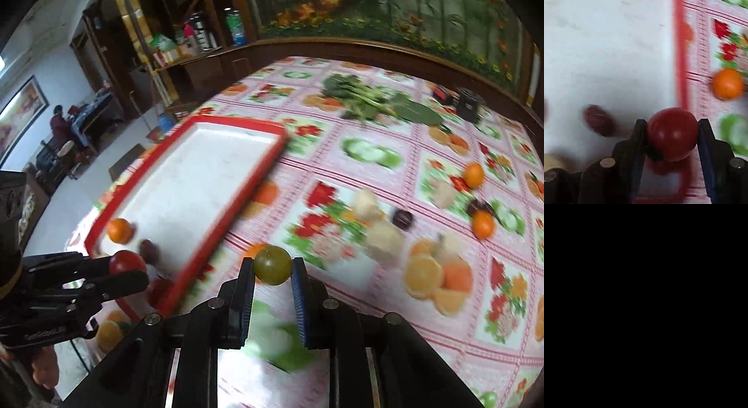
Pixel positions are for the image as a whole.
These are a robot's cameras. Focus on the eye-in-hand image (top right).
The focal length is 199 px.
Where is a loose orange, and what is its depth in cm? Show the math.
Position in the image: (727, 83)
Endpoints: (720, 70), (733, 99)
Size in the image = sqrt((733 - 720)^2 + (99 - 70)^2) = 32 px
Actual size ≈ 3.3 cm
Distance from the camera = focal length * actual size / size in the image = 199 * 3.3 / 32 = 20.5 cm
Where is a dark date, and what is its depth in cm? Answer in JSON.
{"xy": [600, 125], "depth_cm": 14.4}
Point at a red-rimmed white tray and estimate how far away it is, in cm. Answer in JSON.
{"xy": [679, 31], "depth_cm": 21.9}
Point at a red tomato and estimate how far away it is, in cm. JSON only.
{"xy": [672, 133], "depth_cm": 9.7}
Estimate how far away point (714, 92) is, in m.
0.217
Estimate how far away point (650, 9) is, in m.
0.252
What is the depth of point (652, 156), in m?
0.105
